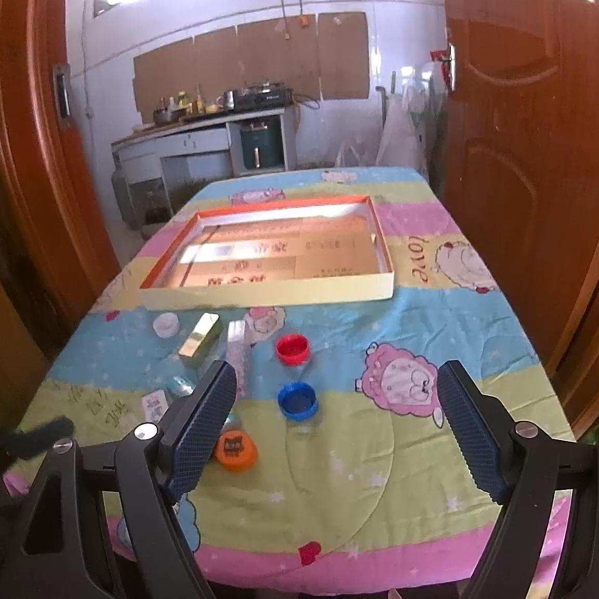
Pushing the red cap @ (293, 348) over toward the white cap @ (165, 324): right or left, camera view? -> left
A curtain drawn across the picture starting from the left side would cover which first, the tan block @ (198, 336) or the blue cap @ (297, 400)? -> the tan block
If the image were rotated 180 degrees in its own plane, which side of the red cap @ (293, 348) would the tan block @ (198, 336) be on, left or right? -> right
